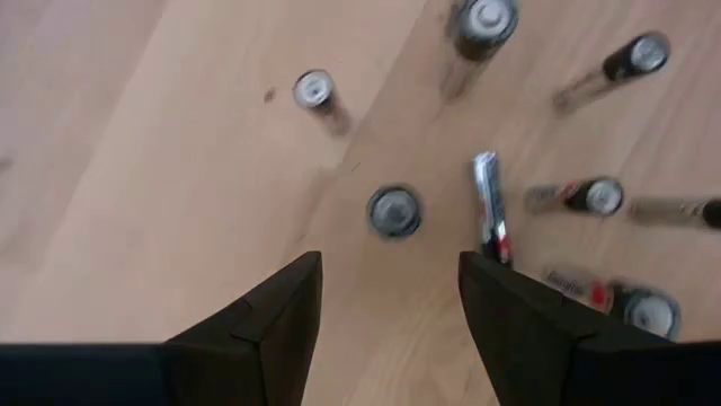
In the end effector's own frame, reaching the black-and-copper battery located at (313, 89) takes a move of 2 cm left, 5 cm up and 1 cm forward.
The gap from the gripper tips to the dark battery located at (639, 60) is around 8 cm.
